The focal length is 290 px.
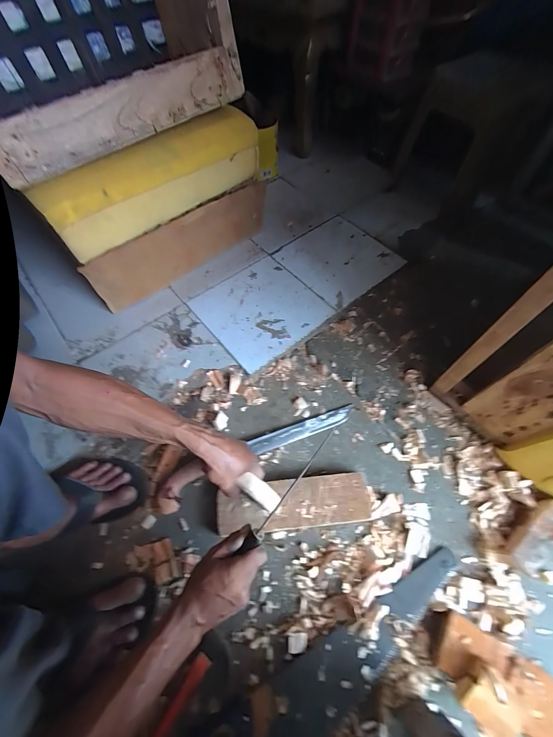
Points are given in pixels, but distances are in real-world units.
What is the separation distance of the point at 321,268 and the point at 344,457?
528 millimetres

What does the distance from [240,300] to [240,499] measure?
49.3 cm

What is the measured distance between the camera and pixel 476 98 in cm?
81.3

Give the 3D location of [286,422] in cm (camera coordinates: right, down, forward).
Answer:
(2.1, 11.6, 63.0)

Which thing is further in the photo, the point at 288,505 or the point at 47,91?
the point at 47,91

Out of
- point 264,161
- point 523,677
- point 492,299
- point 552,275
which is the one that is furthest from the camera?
point 264,161

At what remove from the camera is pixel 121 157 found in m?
0.554

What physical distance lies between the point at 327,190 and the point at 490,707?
4.204 feet

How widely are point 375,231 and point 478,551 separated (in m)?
0.841

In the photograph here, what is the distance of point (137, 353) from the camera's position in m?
0.706

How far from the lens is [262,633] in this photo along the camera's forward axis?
18.07 inches

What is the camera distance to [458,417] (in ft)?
2.041

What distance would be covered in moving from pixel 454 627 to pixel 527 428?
33.9 centimetres

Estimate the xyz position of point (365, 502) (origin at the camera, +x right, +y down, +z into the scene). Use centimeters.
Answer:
(16.0, 24.0, 52.4)

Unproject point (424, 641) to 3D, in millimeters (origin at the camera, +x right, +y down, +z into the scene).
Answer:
(227, 420, 448)

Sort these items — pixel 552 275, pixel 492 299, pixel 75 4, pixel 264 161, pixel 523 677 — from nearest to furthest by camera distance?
pixel 552 275
pixel 523 677
pixel 75 4
pixel 492 299
pixel 264 161

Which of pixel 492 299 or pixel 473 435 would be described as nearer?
pixel 473 435

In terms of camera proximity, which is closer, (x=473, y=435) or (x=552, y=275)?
(x=552, y=275)

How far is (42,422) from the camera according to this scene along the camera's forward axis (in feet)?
2.003

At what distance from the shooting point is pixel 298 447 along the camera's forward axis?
0.607 m

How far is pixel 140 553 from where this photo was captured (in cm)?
51.4

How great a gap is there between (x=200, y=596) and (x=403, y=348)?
2.074 ft

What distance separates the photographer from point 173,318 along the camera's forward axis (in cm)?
76.0
